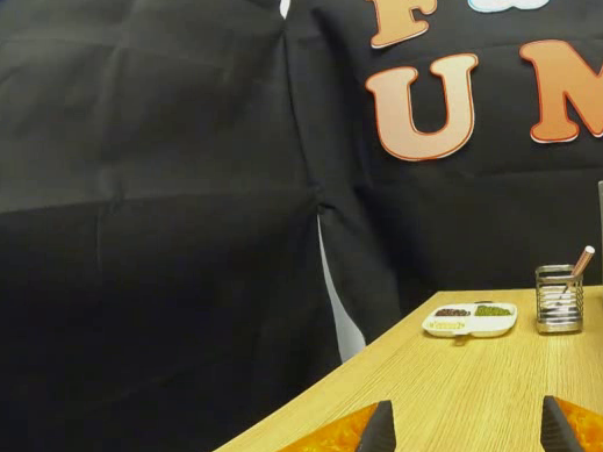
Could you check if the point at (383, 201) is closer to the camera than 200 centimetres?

yes

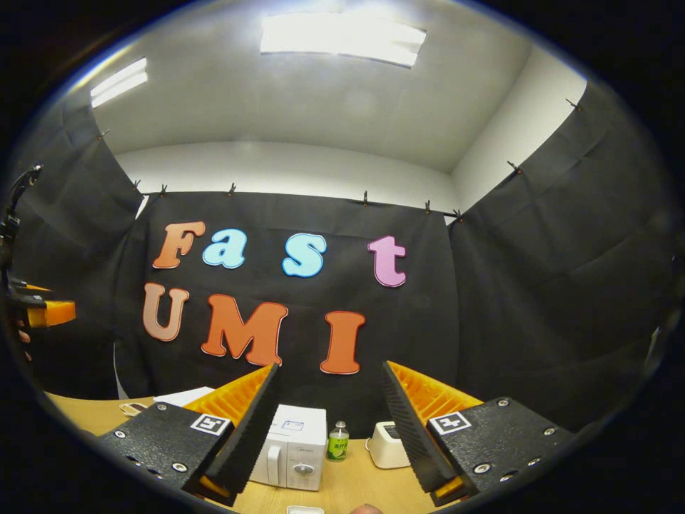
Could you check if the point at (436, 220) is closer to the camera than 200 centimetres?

yes

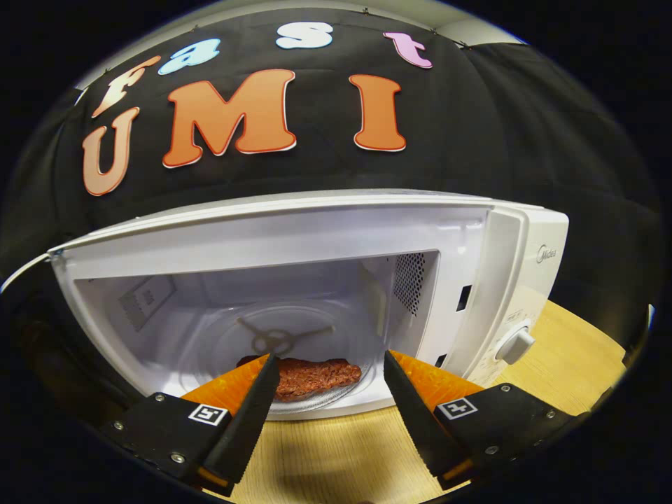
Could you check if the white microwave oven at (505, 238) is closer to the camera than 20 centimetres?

yes

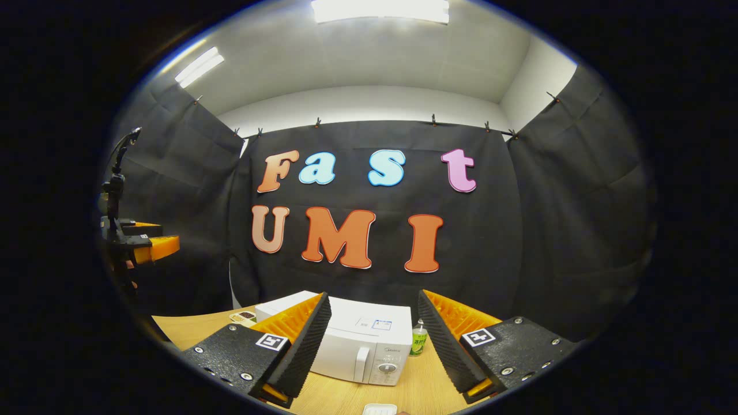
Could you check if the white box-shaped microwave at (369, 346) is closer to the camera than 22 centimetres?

no

